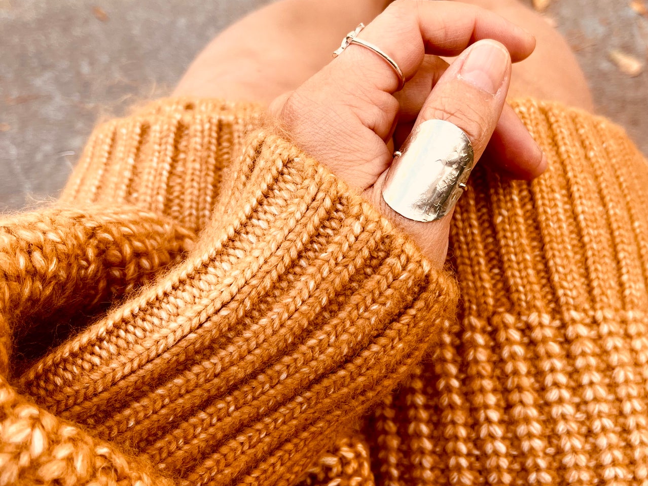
Prompt: The sterling silver disc ring near column 429, row 171: how long? Roughly is fine.
Response: 3 centimetres

Prompt: I need the width of the sterling silver disc ring near column 429, row 171. Roughly is fine.
Response: 2 centimetres

Prompt: Tell me the distance between the camera and the sterling silver disc ring near column 429, row 171. Roughly is fine.
Response: 20 centimetres

